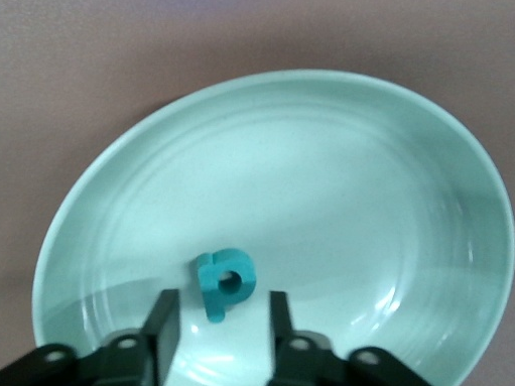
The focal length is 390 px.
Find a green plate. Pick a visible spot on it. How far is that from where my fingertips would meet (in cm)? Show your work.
Where the fingertips would meet: pixel (225, 314), depth ≈ 16.4 cm
Green plate: pixel (330, 161), depth ≈ 16.2 cm
Forward = object depth − fingertip depth = 16.2 − 16.4 = -0.2 cm
Right of the fingertips ≈ 4.3 cm
Down from the fingertips ≈ -6.4 cm
Straight-line distance = √(forward² + right² + down²) = √((-0.2)² + 4.3² + (-6.4)²) = 7.7 cm
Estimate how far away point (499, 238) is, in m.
0.17
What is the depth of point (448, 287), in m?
0.18
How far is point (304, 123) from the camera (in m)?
0.15
